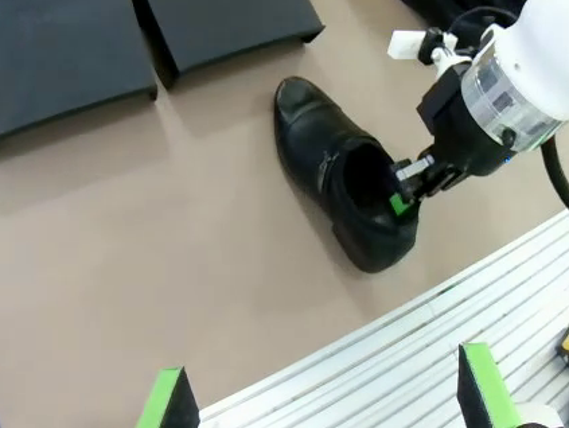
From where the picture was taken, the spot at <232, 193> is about 573 millimetres away.
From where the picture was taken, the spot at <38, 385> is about 440 millimetres away.
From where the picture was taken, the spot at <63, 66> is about 497 millimetres away.
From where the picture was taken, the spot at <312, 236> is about 579 millimetres away.
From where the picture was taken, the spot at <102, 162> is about 547 millimetres away.
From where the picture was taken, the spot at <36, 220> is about 503 millimetres away.
